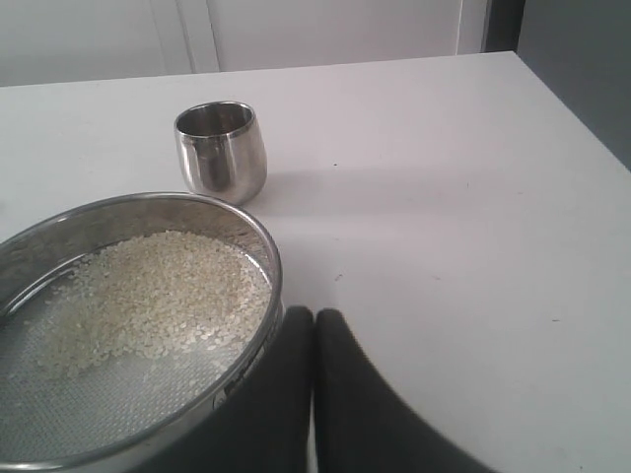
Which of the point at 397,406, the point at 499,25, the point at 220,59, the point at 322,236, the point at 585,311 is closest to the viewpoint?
the point at 397,406

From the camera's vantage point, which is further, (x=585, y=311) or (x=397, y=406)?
(x=585, y=311)

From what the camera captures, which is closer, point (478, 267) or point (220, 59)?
point (478, 267)

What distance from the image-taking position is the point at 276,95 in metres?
0.636

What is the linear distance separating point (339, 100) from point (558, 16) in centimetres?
45.2

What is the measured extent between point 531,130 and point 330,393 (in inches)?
19.56

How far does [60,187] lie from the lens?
49.1 cm

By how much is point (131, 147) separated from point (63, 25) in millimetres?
759

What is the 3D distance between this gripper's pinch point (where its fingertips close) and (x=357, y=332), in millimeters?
203

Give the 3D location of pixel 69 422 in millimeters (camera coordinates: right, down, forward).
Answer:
(-140, 118, 281)

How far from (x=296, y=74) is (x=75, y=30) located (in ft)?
2.320

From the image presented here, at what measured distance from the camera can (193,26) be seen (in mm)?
1101

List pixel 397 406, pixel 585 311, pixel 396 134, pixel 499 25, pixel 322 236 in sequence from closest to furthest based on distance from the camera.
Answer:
pixel 397 406, pixel 585 311, pixel 322 236, pixel 396 134, pixel 499 25

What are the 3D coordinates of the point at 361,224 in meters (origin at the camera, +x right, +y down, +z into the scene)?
(0.039, 0.007, 0.406)

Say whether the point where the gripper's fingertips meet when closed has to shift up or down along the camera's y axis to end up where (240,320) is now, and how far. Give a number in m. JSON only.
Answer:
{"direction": "down", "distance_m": 0.036}

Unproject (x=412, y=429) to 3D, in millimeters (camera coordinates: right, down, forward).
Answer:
(14, 31, 70)

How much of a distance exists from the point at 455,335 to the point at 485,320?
2.4cm

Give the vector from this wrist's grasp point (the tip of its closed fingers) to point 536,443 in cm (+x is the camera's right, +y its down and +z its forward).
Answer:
(11.4, 8.5, 13.1)

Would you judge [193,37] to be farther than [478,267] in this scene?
Yes

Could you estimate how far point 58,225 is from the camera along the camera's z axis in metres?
0.335

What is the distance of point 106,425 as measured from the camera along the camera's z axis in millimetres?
278

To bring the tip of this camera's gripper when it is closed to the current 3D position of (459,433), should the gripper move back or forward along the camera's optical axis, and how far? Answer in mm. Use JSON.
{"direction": "forward", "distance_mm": 139}

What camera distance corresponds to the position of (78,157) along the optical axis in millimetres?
539

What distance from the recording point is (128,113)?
624 millimetres

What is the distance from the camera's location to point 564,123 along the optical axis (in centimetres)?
51.5

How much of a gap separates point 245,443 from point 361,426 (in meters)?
0.017

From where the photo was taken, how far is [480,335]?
30.7cm
